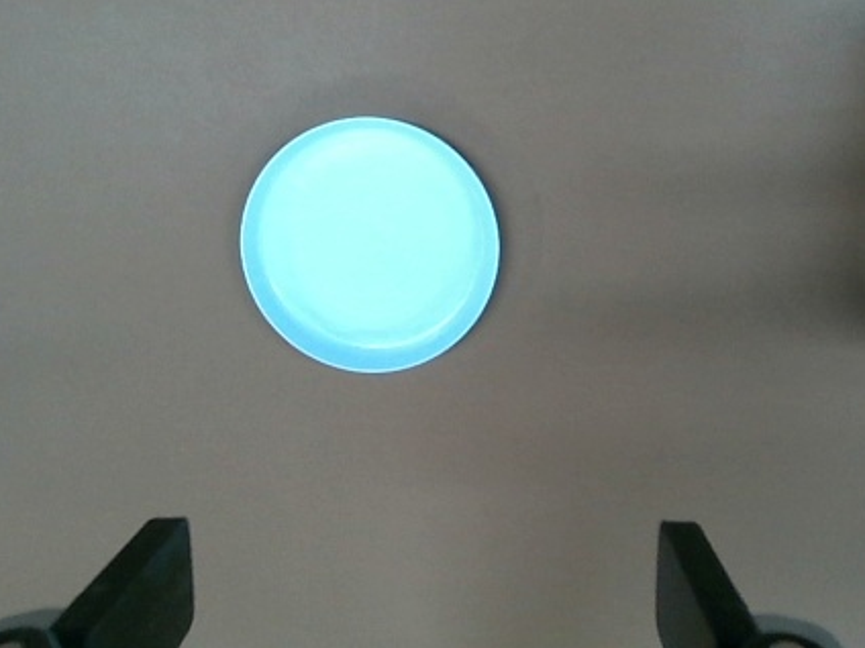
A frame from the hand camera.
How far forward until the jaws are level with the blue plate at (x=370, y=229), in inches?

16.6 in

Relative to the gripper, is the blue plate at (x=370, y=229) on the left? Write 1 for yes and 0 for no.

1

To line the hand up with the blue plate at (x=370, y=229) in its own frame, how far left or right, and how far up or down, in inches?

2.6 in to the left; 2.1 in up

